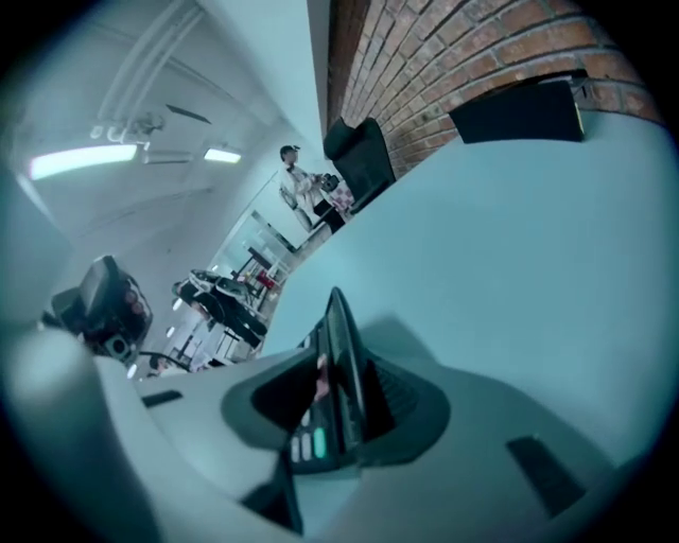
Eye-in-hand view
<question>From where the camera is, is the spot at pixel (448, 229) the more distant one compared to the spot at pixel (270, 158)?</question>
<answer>Nope.</answer>
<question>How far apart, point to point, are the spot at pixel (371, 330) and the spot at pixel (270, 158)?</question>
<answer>The real-world distance between the spot at pixel (371, 330) and the spot at pixel (270, 158) is approximately 4.57 m.</answer>
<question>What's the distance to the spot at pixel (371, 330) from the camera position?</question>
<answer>The estimated depth of the spot at pixel (371, 330) from the camera is 0.15 m.</answer>
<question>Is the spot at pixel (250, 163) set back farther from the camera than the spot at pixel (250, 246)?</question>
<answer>Nope.</answer>
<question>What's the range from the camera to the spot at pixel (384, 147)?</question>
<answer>Measured from the camera, the spot at pixel (384, 147) is 0.67 m away.</answer>
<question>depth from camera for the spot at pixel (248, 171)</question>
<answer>The distance from the camera to the spot at pixel (248, 171) comes out to 3.38 m.</answer>
